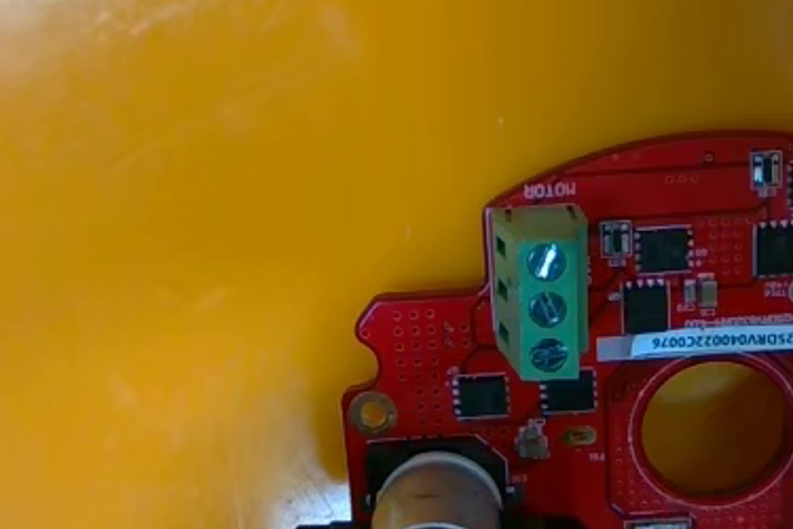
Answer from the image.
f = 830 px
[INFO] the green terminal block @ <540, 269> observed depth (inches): 3.8
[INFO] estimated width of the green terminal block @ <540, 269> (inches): 0.5
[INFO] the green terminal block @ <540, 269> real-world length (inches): 0.8
